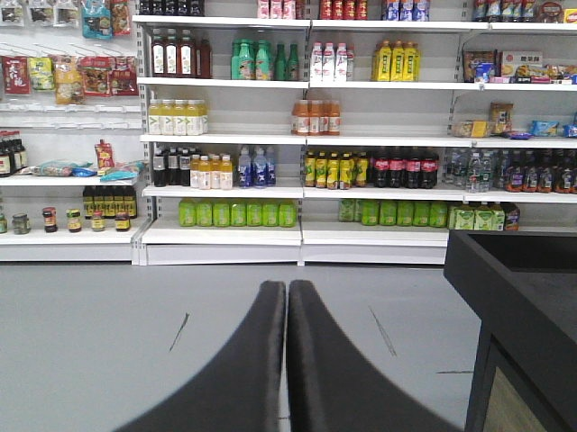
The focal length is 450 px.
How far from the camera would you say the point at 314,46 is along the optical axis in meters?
2.320

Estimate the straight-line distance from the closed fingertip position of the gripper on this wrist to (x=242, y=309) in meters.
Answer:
1.955

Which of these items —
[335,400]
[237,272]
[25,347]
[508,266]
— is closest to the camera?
[335,400]

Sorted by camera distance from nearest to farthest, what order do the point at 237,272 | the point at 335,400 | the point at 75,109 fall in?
the point at 335,400 < the point at 237,272 < the point at 75,109

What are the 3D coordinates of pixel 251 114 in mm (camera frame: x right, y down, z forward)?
(-201, -514, 2631)

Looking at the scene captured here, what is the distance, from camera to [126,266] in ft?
7.970

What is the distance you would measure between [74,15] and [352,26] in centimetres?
149.9

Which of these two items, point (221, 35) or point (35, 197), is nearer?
point (221, 35)

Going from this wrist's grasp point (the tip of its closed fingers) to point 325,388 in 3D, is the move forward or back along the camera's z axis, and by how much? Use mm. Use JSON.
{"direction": "back", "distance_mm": 50}

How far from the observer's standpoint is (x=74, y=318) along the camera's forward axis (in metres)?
1.921

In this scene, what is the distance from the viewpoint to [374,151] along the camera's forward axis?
2609mm

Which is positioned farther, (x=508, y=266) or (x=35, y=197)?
(x=35, y=197)

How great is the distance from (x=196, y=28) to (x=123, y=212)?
43.52 inches

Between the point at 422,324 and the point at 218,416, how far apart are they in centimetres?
203.4

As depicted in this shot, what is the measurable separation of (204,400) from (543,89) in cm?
266.4

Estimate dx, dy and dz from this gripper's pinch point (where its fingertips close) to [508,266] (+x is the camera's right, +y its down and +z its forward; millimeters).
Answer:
(433, 97, 754)

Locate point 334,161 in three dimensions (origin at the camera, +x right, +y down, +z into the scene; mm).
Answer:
(269, -223, 2468)

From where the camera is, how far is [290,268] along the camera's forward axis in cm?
245.3

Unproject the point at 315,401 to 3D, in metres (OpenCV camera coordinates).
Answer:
(0.004, 0.030, 0.067)

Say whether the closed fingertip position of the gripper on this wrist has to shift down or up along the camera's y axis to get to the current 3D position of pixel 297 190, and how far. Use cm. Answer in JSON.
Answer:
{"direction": "up", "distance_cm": 9.4}

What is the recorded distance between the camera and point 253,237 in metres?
2.485

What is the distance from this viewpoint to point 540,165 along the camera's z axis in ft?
8.230

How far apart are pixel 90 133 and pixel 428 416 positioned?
9.382 feet

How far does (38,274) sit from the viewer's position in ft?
7.572

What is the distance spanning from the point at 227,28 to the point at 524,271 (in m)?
2.063

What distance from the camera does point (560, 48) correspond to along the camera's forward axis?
252.4cm
